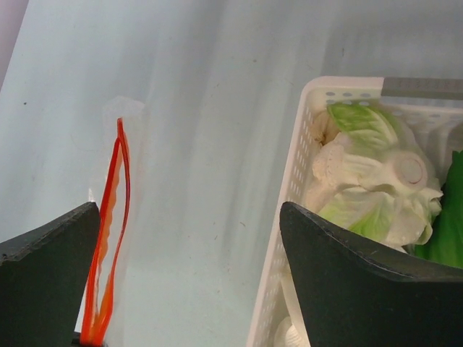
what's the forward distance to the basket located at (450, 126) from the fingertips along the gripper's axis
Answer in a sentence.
The approach depth from the fingertips to the basket is about 137 mm.
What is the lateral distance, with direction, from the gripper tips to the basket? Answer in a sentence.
Centering the tool tip on the basket calls for a sideways translation of 245 mm right.
